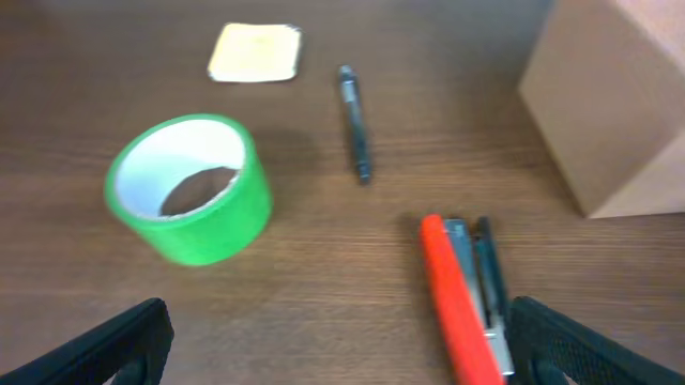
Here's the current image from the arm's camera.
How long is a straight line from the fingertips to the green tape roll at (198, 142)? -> 193mm away.
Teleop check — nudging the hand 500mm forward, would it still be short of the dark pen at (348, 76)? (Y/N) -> N
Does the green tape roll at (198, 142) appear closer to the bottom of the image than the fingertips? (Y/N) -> N.
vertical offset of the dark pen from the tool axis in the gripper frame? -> Should be 28mm up.
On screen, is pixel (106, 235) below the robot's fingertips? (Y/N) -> N.
